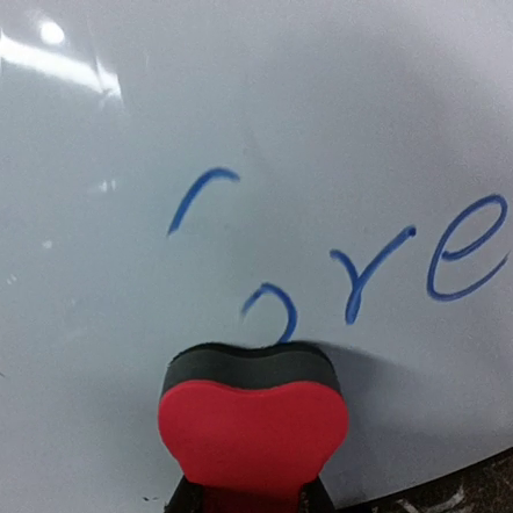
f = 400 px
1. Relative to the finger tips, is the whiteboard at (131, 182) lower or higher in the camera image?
In the camera image, the whiteboard at (131, 182) appears higher than the finger tips.
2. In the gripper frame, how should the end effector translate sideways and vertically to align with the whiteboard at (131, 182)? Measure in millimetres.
Move the gripper 22 mm left and 73 mm up.
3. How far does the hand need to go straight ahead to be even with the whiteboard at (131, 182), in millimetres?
About 8 mm, forward only.
